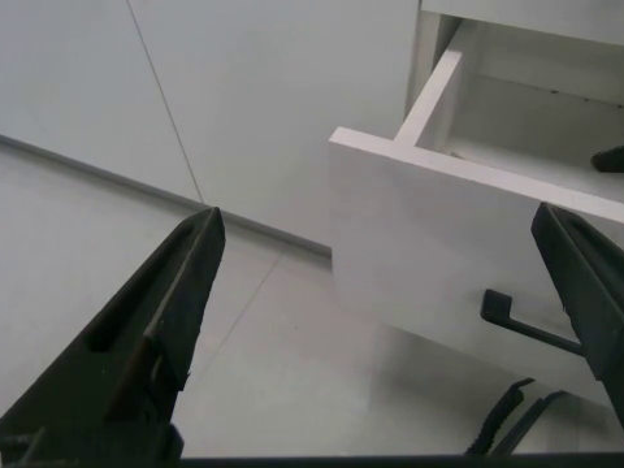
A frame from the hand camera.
**How far back from the lens is the surface at (343, 427) in meters? Round it. Tell me briefly.**
Around 0.61 metres.

**If you measured from the camera, would the surface at (488, 202) or the surface at (272, 329) be closer? Answer in a sentence.**
The closer one is the surface at (488, 202).

**Relative to the camera, is the surface at (0, 258) farther off than the surface at (524, 44)?**
yes

**Work out how far the surface at (59, 154) is from the surface at (343, 375). [meters] Round it. Answer in a sentence.**
The distance is about 0.77 metres.

**From the camera's point of view, which is nearer: the surface at (343, 375) or the surface at (59, 154)? Answer in a sentence.**
Pretty sure it's the surface at (343, 375).

**Let me check the distance from the surface at (343, 427) to the surface at (0, 258). [meters] Round it. Tell me briefly.**
~0.71 metres

